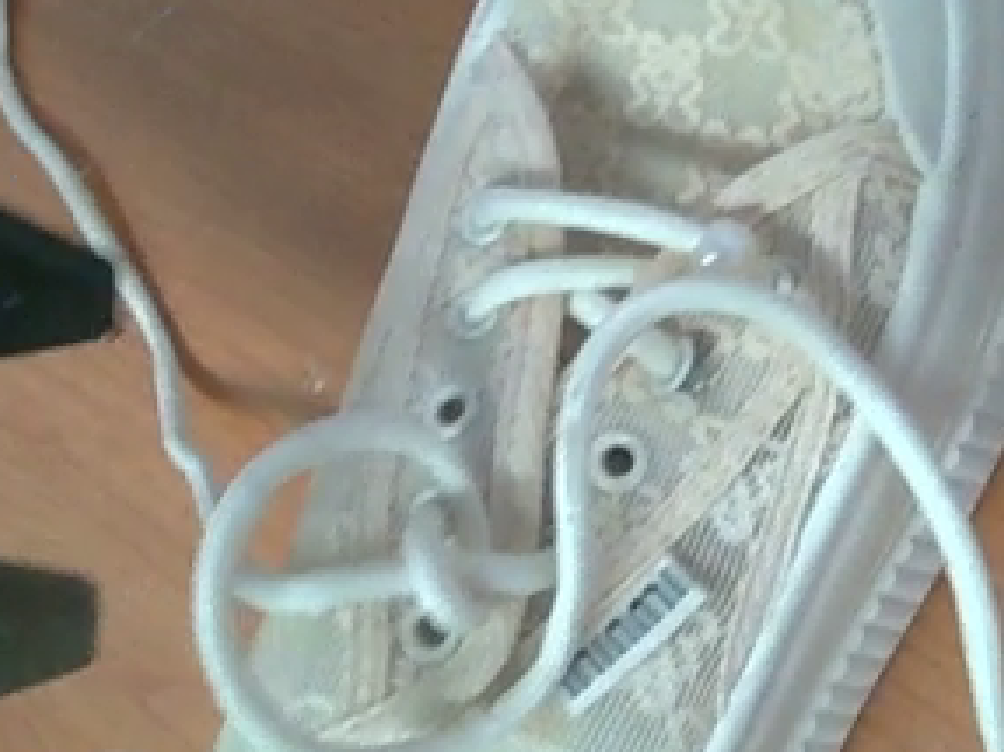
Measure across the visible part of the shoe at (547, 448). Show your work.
Physical span ≈ 9.9 cm
Edges: (313, 426), (978, 490)
Span in the image = √((978 - 313)² + (490 - 426)²) = 668 px
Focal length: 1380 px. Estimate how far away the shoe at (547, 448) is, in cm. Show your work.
Depth = focal length × physical span / span in the image = 1380 × 9.9 / 668 = 20.5 cm
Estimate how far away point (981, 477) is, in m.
0.208
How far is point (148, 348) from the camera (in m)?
0.309
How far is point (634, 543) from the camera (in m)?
0.188
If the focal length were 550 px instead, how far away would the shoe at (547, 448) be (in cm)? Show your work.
Depth = focal length × physical span / span in the image = 550 × 9.9 / 668 = 8.2 cm
